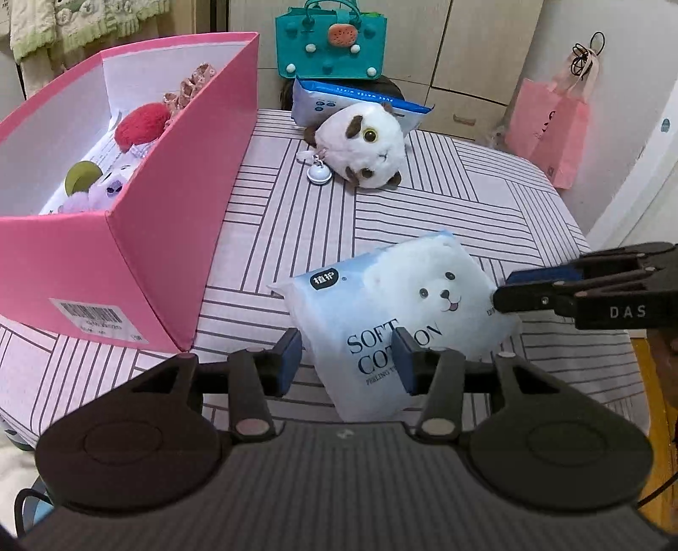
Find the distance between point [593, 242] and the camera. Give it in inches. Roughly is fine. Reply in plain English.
From the lens, point [593, 242] is about 27in away.
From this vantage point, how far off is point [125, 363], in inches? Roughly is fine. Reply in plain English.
In this image, the depth of point [125, 363] is roughly 6in.
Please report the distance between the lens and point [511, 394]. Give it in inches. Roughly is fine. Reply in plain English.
The distance from the camera to point [511, 394] is 3in.
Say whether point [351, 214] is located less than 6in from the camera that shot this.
Nope
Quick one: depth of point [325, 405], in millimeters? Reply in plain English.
The estimated depth of point [325, 405] from the camera is 159mm.
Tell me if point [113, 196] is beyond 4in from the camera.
Yep
